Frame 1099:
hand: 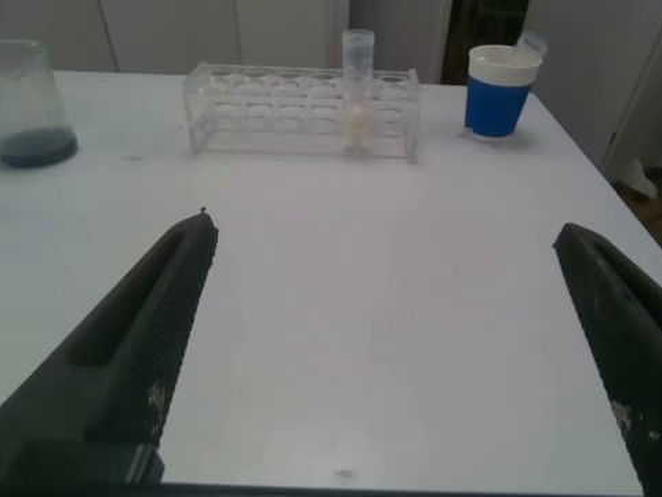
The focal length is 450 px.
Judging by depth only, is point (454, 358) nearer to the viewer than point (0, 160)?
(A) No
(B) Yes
(B) Yes

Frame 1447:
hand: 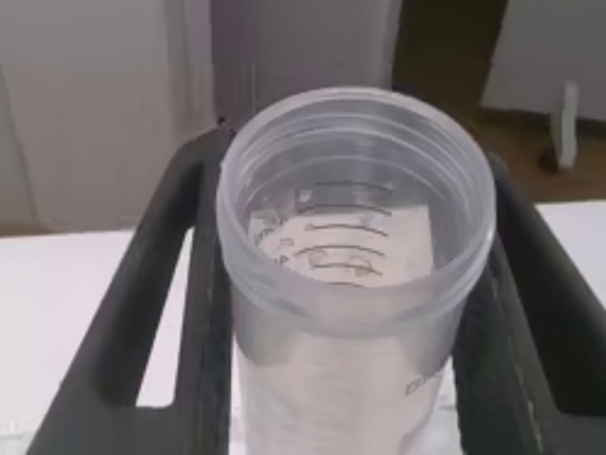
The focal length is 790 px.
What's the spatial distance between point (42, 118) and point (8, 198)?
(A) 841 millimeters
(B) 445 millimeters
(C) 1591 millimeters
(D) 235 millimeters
(D) 235 millimeters

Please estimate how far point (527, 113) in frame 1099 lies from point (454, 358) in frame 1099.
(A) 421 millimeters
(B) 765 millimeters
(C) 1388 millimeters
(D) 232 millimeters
(A) 421 millimeters

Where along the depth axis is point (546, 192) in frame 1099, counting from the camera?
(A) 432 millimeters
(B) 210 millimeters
(A) 432 millimeters

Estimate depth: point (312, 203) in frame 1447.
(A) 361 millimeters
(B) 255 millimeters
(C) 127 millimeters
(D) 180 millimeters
(C) 127 millimeters

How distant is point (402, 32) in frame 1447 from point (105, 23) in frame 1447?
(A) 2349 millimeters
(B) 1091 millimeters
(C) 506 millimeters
(B) 1091 millimeters

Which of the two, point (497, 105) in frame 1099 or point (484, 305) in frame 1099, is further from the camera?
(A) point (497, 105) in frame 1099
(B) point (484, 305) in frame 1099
(A) point (497, 105) in frame 1099

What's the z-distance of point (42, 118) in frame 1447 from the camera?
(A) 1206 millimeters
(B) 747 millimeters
(A) 1206 millimeters

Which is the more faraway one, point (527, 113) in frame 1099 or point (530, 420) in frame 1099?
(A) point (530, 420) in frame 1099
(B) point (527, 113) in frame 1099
(B) point (527, 113) in frame 1099

